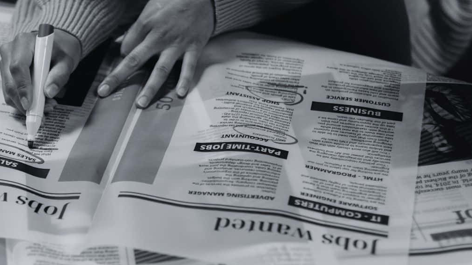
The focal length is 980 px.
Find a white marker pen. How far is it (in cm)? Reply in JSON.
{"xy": [40, 79], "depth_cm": 94.4}
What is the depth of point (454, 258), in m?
0.774
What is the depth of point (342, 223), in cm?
81.1
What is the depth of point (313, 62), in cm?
99.6
